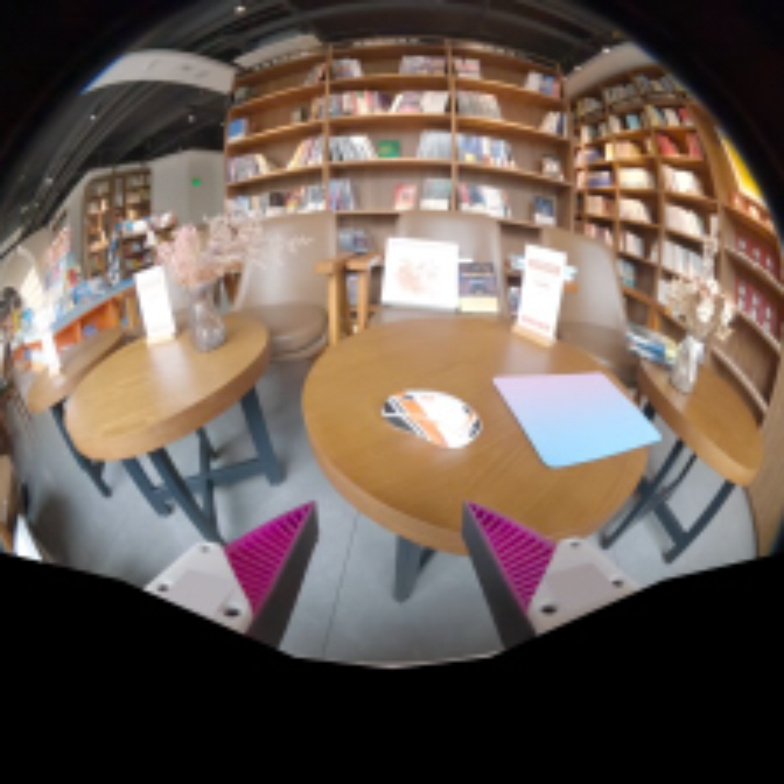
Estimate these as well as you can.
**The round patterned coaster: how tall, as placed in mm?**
~38 mm.

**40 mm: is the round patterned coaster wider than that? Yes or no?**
Yes.

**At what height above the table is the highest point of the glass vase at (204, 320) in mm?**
~134 mm.

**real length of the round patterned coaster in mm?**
~115 mm.

